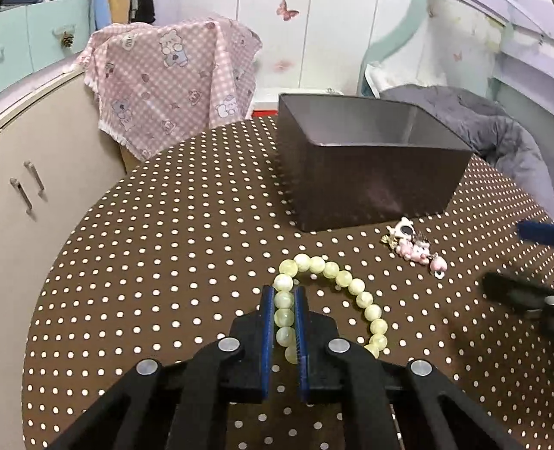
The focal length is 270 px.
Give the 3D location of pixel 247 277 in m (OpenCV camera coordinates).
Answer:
(-0.018, 0.031, 0.155)

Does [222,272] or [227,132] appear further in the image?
[227,132]

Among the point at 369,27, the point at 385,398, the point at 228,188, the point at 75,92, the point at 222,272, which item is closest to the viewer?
the point at 385,398

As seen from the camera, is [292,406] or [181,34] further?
[181,34]

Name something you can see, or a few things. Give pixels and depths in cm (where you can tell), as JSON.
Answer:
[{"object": "dark open box", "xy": [369, 169], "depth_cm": 15.4}, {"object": "dotted brown table", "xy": [179, 264], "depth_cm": 15.9}, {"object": "pale green bead bracelet", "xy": [347, 283]}, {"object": "pink checked cloth", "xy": [170, 87], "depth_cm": 74.5}]

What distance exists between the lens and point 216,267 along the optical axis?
159 mm

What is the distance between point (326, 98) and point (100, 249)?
0.707 feet

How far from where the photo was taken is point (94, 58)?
0.59m

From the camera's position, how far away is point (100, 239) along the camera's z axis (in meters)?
0.17

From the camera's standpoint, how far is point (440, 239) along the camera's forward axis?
0.18 metres

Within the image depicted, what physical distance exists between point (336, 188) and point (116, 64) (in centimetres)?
92.2

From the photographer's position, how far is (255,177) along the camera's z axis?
227 mm

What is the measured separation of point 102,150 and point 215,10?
99.5 cm

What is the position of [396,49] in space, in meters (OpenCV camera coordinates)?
(0.737, -1.100, 1.269)

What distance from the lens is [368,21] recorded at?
3.828 feet

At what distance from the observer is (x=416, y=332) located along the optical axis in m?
0.13

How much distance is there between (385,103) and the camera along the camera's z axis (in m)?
0.22

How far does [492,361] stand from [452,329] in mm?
40
